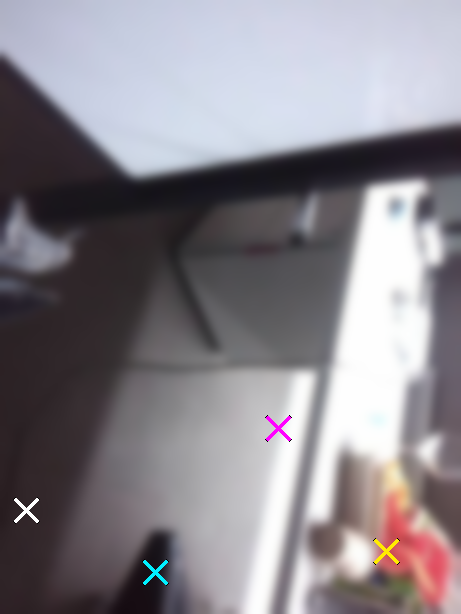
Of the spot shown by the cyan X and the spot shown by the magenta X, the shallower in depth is the spot shown by the cyan X.
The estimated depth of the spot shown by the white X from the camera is 109.9 cm.
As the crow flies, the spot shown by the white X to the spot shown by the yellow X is 82.4 cm.
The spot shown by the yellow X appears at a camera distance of 93.1 cm.
